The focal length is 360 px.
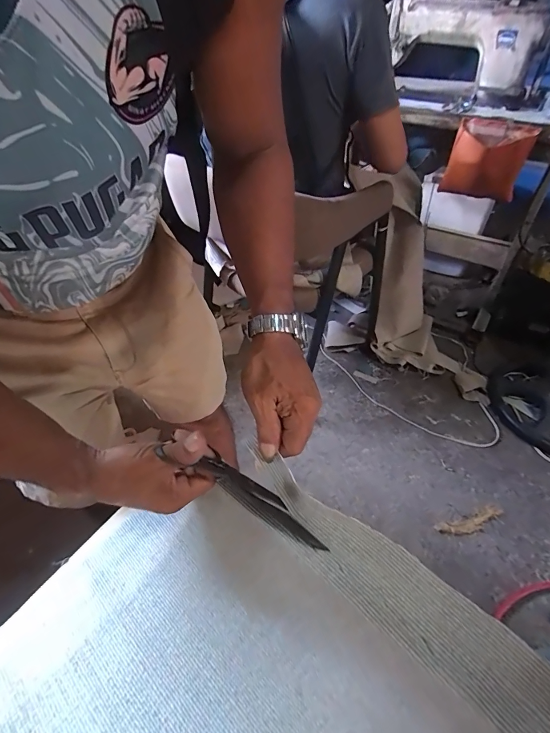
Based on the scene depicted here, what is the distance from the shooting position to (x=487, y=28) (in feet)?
3.41

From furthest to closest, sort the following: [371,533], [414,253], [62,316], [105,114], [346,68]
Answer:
[414,253], [346,68], [62,316], [371,533], [105,114]

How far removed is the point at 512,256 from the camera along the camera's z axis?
156.4 cm

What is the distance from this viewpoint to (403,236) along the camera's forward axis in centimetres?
117.4

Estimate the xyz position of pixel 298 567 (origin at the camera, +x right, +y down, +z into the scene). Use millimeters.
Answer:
(21, 181, 321)

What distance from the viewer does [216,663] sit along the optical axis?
0.34 meters

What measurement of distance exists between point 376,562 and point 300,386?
166 millimetres

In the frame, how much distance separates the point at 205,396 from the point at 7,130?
1.805ft

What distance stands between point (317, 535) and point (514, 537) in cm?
91.7

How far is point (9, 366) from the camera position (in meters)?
0.43

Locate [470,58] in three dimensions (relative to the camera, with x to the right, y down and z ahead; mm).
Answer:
(698, -1100, 1258)

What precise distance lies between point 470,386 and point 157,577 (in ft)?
4.14

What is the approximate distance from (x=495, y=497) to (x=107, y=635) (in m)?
1.05

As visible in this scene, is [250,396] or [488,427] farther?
[488,427]

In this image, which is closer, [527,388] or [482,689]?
[482,689]

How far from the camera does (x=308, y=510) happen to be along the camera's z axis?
339 millimetres

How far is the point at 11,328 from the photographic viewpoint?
0.42 meters

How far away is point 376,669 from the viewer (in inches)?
11.00

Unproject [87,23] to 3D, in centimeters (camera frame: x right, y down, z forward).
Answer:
(-9.2, -16.9, 17.4)

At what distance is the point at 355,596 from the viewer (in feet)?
0.96

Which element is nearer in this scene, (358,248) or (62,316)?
(62,316)

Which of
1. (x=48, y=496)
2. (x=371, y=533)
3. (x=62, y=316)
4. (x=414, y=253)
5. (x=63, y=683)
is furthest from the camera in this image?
(x=414, y=253)

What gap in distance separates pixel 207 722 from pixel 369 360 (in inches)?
48.54
